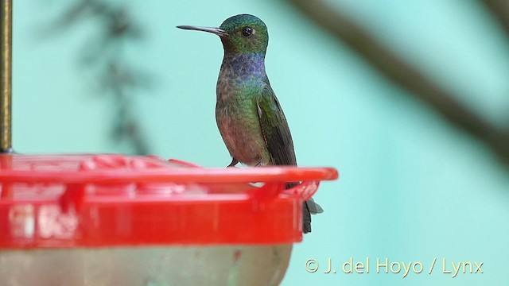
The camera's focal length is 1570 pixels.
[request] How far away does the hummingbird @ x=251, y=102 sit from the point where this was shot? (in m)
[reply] 0.545 m
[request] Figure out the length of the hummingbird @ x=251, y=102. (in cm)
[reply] 7.9 cm
